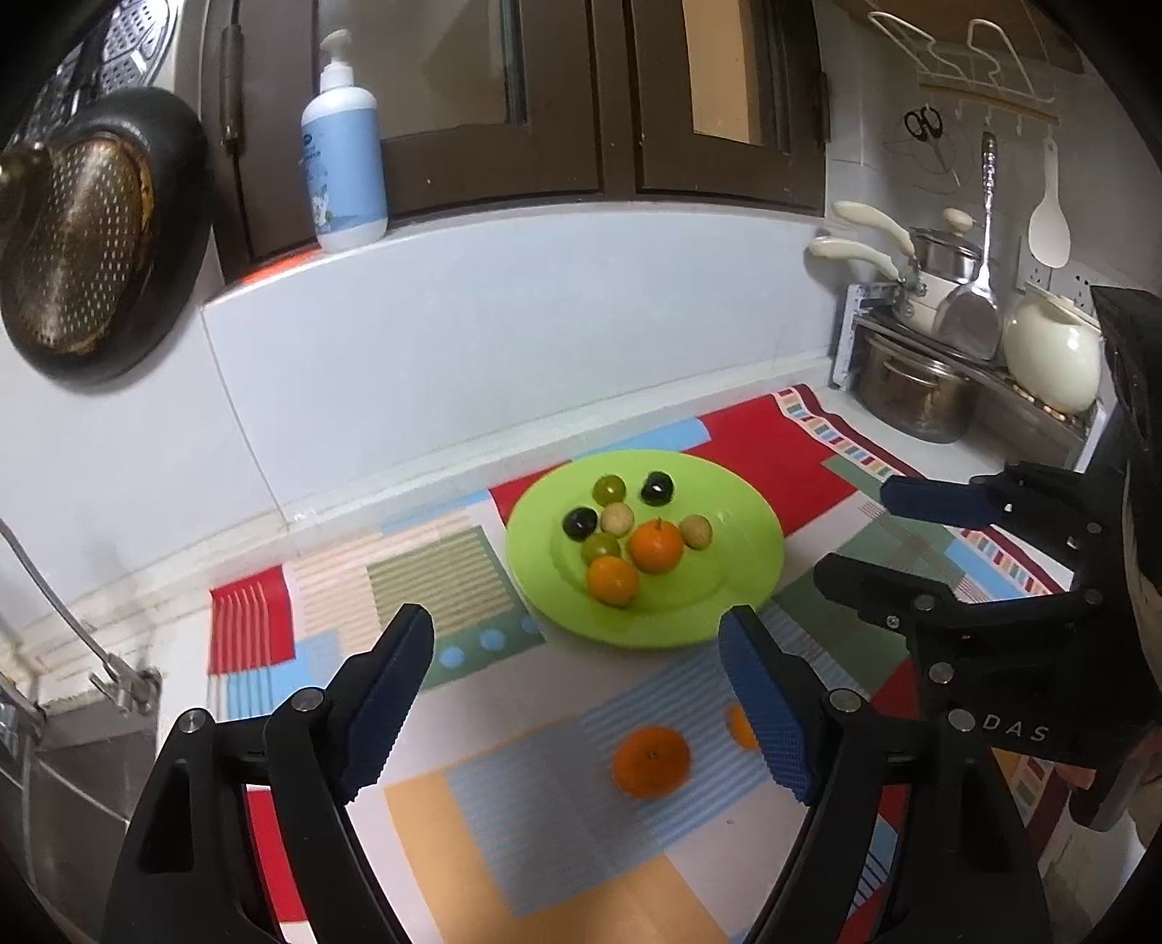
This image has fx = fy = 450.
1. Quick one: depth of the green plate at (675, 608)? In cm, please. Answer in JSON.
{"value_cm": 29.2}
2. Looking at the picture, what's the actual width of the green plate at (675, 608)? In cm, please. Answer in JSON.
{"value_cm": 21.1}
